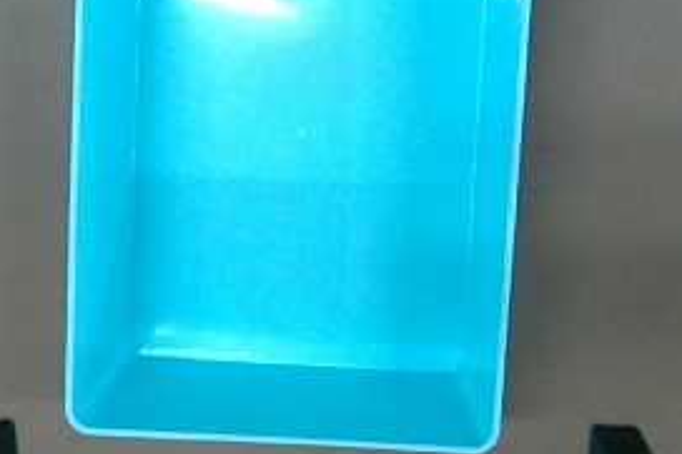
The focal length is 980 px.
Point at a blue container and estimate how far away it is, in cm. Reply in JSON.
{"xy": [299, 161], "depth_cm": 62.5}
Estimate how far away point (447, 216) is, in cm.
62.9
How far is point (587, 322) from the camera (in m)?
0.635
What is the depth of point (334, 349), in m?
0.637
